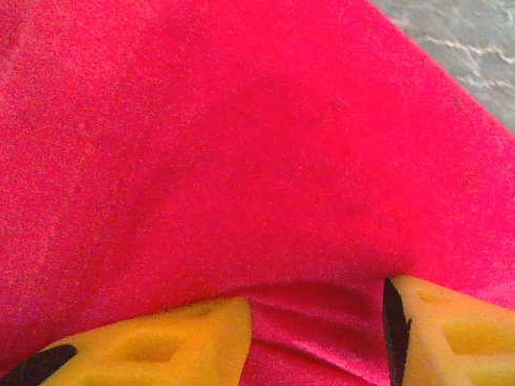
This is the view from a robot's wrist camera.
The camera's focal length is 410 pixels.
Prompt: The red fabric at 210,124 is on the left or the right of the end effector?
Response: Left.

